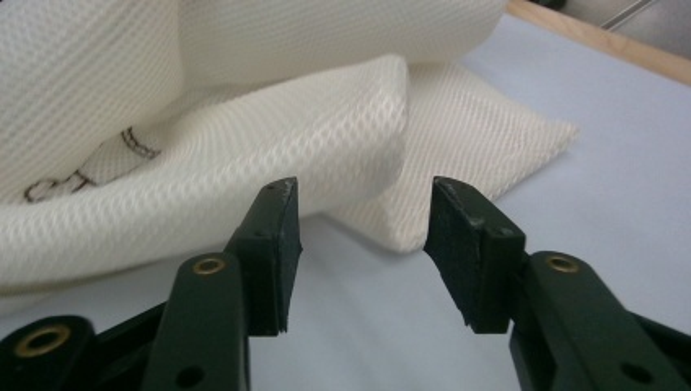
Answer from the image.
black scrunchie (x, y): Not in the image.
